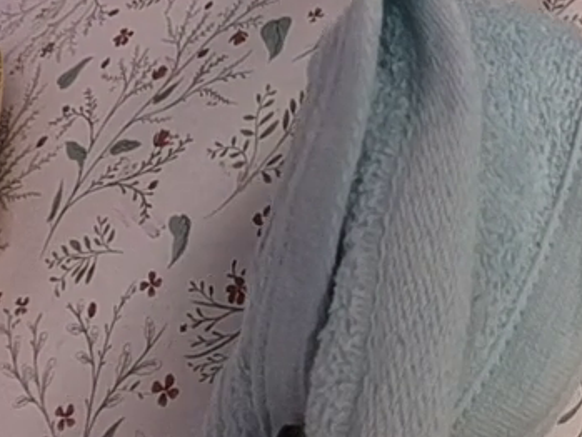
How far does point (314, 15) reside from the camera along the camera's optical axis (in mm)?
319

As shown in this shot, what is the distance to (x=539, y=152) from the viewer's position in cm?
10.2

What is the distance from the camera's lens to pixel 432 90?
0.289 ft

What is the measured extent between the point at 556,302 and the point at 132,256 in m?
0.23

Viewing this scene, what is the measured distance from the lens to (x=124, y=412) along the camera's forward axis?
0.25 m

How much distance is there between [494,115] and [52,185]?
0.30 metres

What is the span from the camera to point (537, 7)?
0.876ft

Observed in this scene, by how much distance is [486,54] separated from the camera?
105mm

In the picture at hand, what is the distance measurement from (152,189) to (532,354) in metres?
0.24

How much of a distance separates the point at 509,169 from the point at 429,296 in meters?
0.04

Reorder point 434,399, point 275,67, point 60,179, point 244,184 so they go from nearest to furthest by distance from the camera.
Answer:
point 434,399, point 244,184, point 275,67, point 60,179

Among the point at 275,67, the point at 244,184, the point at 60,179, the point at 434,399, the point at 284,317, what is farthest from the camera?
the point at 60,179

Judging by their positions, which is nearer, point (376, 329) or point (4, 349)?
point (376, 329)

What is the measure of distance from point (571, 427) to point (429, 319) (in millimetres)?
153

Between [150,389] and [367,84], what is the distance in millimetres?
208

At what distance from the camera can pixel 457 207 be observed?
0.264 ft

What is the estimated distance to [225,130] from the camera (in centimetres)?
30.4

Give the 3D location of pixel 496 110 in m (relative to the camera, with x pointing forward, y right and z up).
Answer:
(0.101, 0.039, 0.020)

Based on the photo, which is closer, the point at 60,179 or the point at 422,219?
the point at 422,219

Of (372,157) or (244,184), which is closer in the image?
(372,157)

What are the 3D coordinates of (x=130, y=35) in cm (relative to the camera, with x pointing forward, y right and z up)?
(37.6, -11.5, 12.6)

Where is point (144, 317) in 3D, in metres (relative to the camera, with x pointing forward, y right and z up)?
(0.272, -0.072, -0.049)

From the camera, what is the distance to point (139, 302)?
27.7cm
